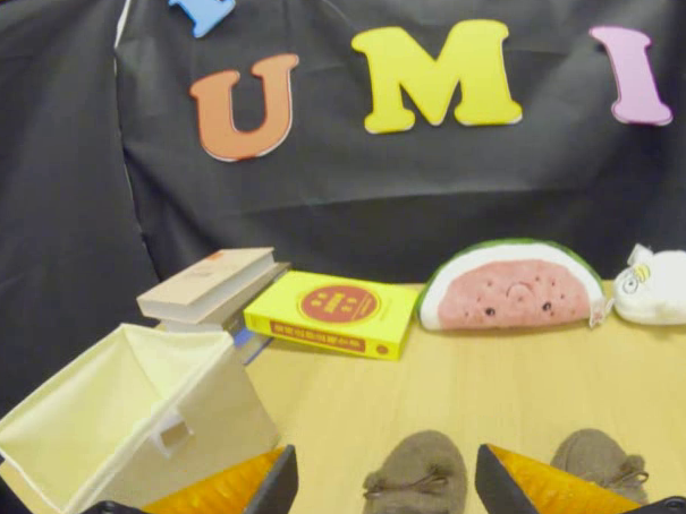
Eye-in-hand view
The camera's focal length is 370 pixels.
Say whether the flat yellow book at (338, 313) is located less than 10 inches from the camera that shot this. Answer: Nope.
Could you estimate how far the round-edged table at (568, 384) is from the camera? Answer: 15.0 inches.
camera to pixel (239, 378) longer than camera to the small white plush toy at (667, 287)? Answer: Nope.
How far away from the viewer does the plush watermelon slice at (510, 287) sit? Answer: 20.2 inches.
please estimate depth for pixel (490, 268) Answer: 20.9 inches.
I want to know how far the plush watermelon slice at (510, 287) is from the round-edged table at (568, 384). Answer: 7.6 inches.
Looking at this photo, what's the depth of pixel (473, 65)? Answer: 27.5 inches.
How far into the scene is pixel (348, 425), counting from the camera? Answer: 15.3 inches.
